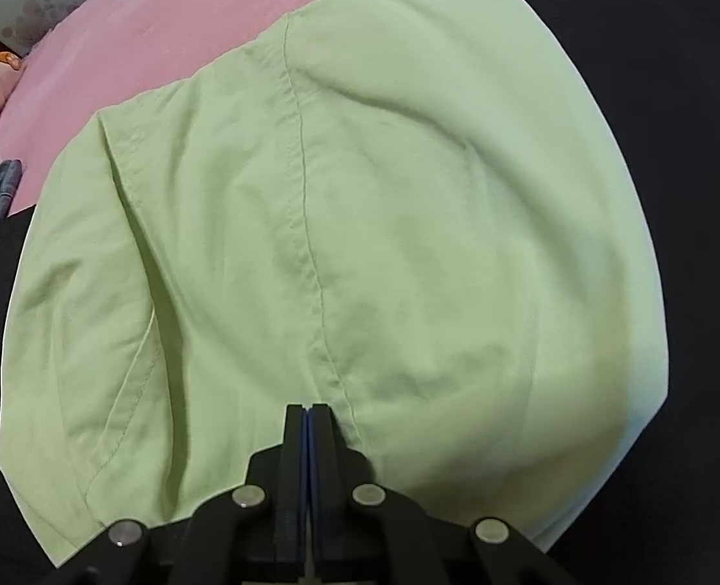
Question: What's the range from the camera to the surface at <418, 401>?
Answer: 102 millimetres

Question: Where along the depth axis is the surface at <317, 469>, counting from the camera?
Answer: 84 millimetres

Question: Please tell me the depth of the surface at <330, 352> as seen from the camera.
Answer: 112 millimetres

Question: Can you tell how far the surface at <58, 95> is from the camera?
Answer: 409 millimetres

Question: Find which of the surface at <404, 549> and the surface at <165, 107> lies farther from the camera.
Answer: the surface at <165, 107>

Question: Would you say the surface at <296, 201> lies more than 200 millimetres from where the camera is?
Answer: no

Question: Work out how far the surface at <404, 549> is from the surface at <165, 107>.
Answer: 203 millimetres

